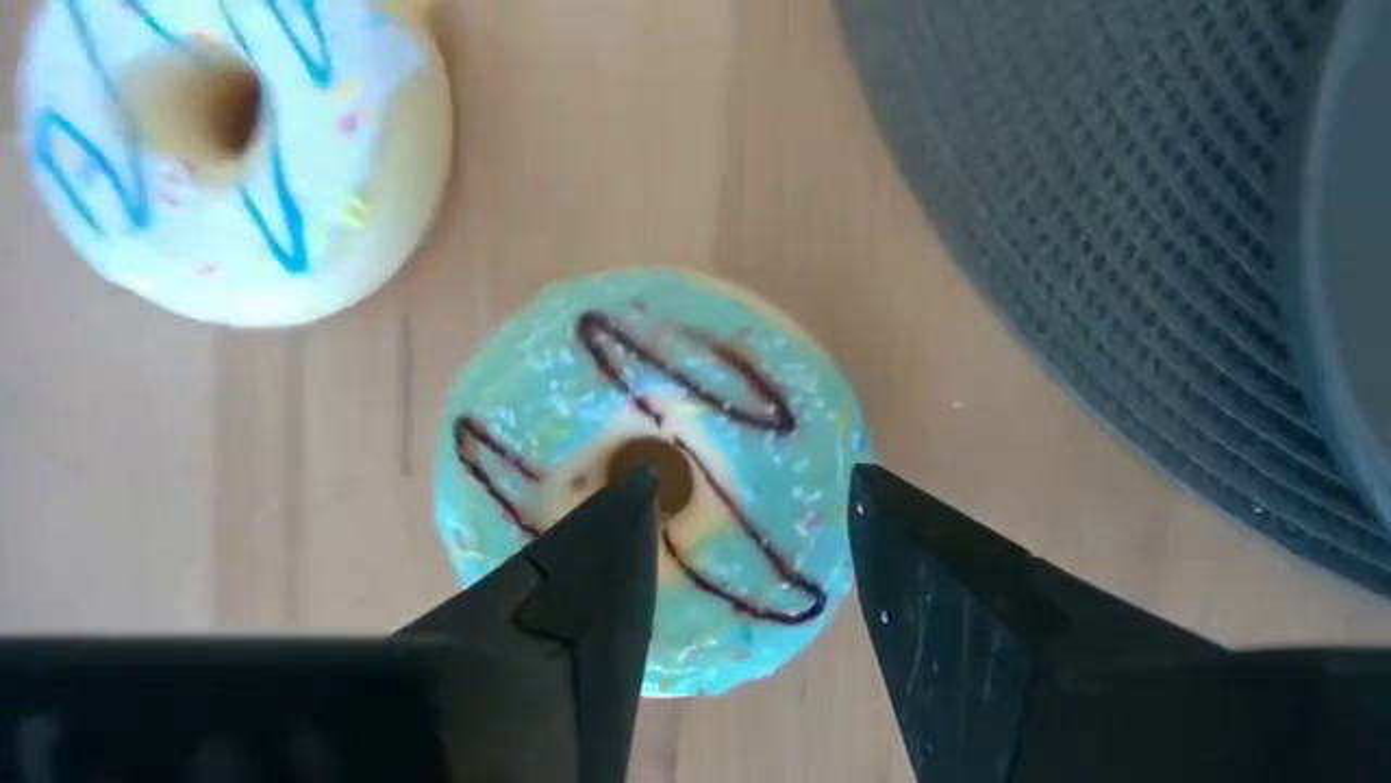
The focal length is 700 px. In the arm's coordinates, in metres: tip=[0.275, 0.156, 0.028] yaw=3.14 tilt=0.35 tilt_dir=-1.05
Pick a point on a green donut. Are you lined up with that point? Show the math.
Green donut: at (774, 475)
Spot straight below the gripper: (766, 506)
Offset right in the image ≈ 0.002 m
Offset up in the image ≈ 0.005 m
Image right, in the arm's axes = (cos(yaw), sin(yaw)) = (cos(3.14), sin(3.14)) = (-1.000, 0.002)
Image up, in the arm's axes = (-sin(yaw), cos(yaw)) = (-0.002, -1.000)
Move = offset right * image right + offset up * image up = 0.002 * (-1.000, 0.002) + 0.005 * (-0.002, -1.000) = (-0.002, -0.005) m
Target = tip + move = (0.275, 0.156) + (-0.002, -0.005) = (0.273, 0.151) m
Distance to move = sqrt((-0.002)^2 + (-0.005)^2) = 0.005 m
Lined up (within 0.02 m)? 0.005 < 0.02, so yes
